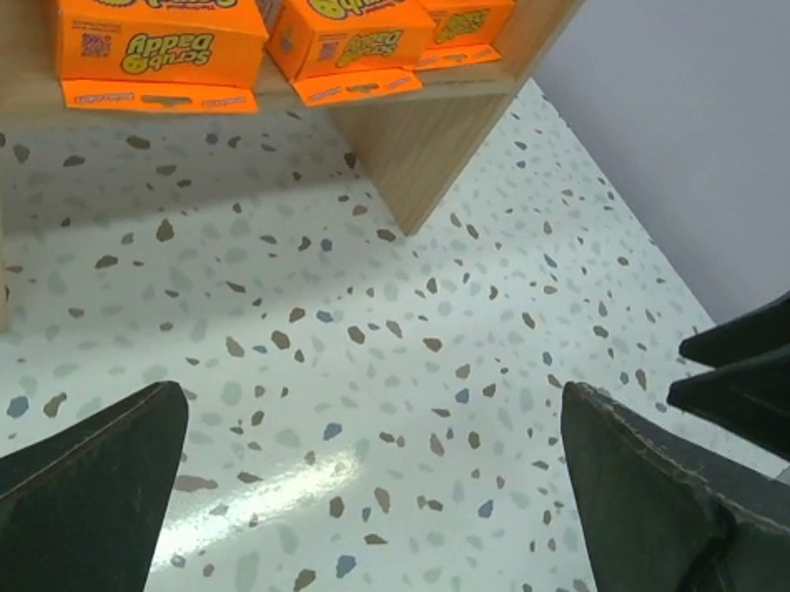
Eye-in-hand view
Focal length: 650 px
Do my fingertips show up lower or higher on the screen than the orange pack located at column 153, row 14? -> Lower.
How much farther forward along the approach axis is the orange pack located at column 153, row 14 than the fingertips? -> 0.236 meters.
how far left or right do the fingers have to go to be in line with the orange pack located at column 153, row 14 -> Left by 0.117 meters.
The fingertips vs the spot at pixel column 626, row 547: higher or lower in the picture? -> Higher.
